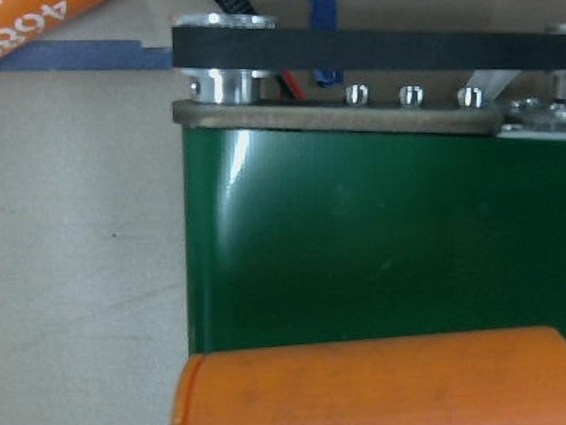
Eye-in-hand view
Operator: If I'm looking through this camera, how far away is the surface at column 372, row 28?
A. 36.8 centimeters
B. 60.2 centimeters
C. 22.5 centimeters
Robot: C
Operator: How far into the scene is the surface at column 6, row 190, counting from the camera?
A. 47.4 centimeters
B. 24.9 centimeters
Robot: B
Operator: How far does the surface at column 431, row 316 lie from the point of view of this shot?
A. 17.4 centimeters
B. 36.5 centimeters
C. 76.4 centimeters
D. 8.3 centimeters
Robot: A
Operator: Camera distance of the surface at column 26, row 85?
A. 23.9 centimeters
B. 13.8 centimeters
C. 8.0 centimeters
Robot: A
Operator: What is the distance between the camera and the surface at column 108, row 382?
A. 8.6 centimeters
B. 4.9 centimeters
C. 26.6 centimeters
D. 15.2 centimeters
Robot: C
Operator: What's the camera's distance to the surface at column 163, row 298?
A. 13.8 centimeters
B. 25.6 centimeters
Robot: B
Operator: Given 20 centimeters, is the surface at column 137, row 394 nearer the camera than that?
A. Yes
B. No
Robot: B
